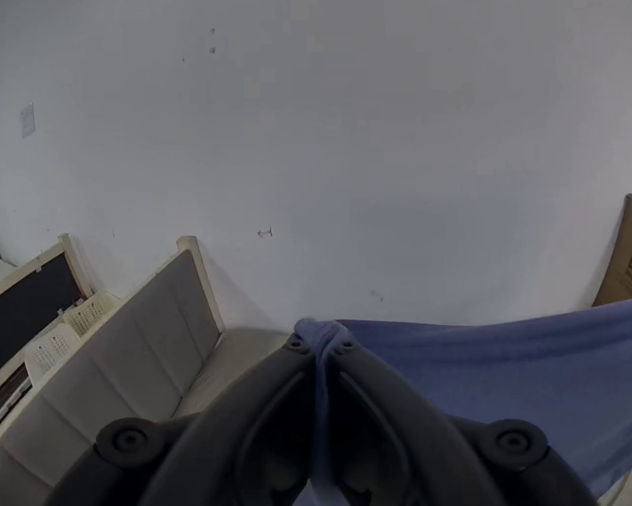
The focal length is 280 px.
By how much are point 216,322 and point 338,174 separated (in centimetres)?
70.8

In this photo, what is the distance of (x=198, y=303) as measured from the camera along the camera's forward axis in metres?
0.88

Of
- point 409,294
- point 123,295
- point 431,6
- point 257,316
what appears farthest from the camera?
point 123,295

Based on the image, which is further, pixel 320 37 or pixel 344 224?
pixel 344 224

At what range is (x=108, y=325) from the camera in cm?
53.2

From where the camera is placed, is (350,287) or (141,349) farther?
(350,287)

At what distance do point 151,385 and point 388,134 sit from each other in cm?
91.4

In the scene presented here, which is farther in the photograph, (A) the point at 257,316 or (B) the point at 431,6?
(A) the point at 257,316

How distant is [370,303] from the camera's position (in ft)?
2.89

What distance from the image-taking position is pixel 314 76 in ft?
1.92

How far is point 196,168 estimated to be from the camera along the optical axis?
2.512 feet

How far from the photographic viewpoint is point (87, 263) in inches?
44.20

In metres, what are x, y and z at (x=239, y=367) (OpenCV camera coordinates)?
(-0.252, 0.388, 0.865)

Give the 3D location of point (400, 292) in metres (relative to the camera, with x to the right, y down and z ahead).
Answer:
(0.261, 0.128, 0.841)

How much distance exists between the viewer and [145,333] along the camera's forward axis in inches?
25.06

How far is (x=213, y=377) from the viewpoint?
32.62 inches

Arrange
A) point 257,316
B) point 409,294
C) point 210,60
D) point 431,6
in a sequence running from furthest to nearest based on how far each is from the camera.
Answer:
point 257,316, point 409,294, point 210,60, point 431,6

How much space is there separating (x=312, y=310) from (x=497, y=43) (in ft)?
3.17

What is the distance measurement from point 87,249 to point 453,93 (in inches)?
63.47

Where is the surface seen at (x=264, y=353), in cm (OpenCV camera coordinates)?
(-17.6, 34.8, 91.6)

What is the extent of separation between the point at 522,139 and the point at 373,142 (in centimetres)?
41.0

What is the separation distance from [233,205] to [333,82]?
45.3 centimetres

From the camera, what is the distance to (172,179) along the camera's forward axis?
0.80 m
